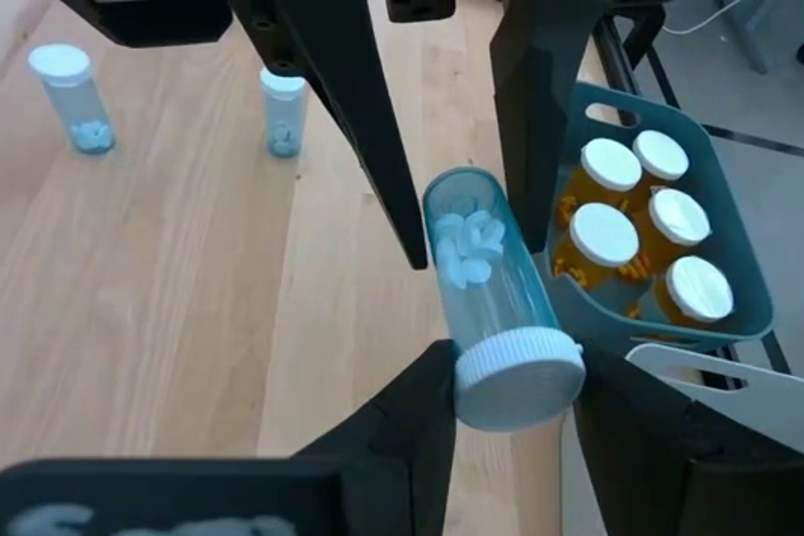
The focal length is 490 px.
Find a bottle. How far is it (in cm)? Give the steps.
Position in the image: (59, 61)
Edge pixels: (55, 108), (96, 86)
Span in pixels = √((96 - 55)² + (108 - 86)²) = 47 px
Real span ≈ 2.7 cm
Distance = focal length × real span / span in pixels = 490 × 2.7 / 47 = 28.1 cm
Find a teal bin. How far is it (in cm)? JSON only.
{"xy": [590, 311], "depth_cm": 26.7}
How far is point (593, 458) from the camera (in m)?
0.09
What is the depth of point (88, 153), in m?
0.31
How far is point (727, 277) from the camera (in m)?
0.33
